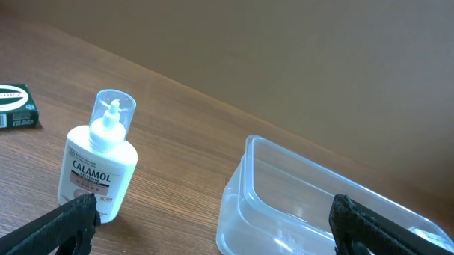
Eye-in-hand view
<question>teleop check: sideways distance from claw to the small white Calamol bottle at 100,156?</question>
<answer>It comes to 0.092 m to the left.</answer>
<question>How far must you still advance to be level with the small white Calamol bottle at 100,156?</question>
<answer>Close to 0.090 m.</answer>
<question>What's the forward offset of the container at 282,188 from the fingertips along the tool axis?</question>
<answer>Roughly 0.213 m ahead of the tips.</answer>
<question>Does the small green box at 6,108 lie closer than 0.4 m to the tips of the claw? True or false?</question>
<answer>True</answer>
